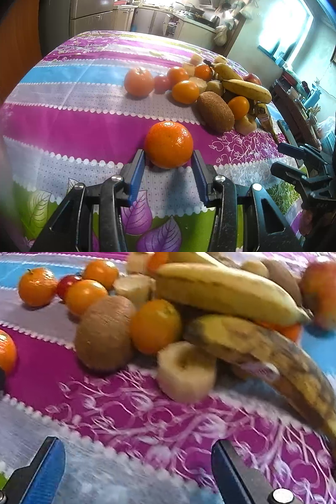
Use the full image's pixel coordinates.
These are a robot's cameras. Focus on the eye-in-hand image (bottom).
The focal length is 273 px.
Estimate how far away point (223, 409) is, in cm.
17.5
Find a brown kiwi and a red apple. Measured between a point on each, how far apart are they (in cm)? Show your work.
Brown kiwi: pixel (105, 332), depth ≈ 18.7 cm
Red apple: pixel (329, 293), depth ≈ 18.2 cm
Difference in the image plane ≈ 18.8 cm
Depth difference = 18.7 − 18.2 = 0.5 cm
Total distance = √(difference in the image plane² + depth difference²) = √(18.8² + 0.5²) = 18.8 cm
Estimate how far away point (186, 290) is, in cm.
15.6
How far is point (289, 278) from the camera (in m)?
0.213
